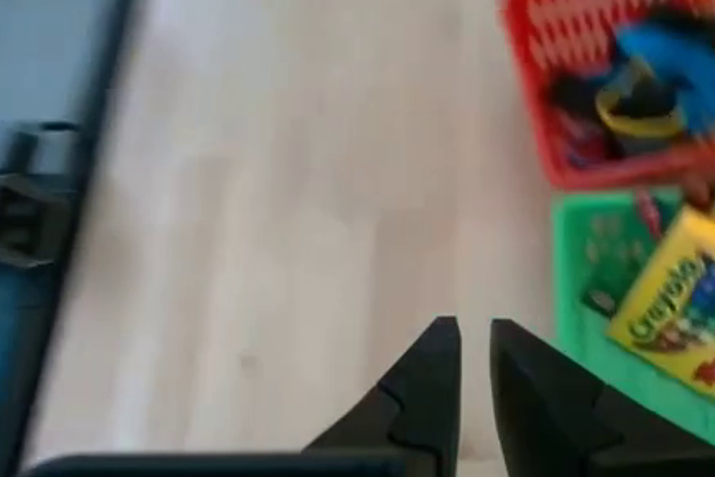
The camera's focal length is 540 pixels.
how far from the green basket at (581, 270) are the gripper tips right now
Answer in a sentence. The green basket at (581, 270) sits 14.3 centimetres from the gripper's fingertips.
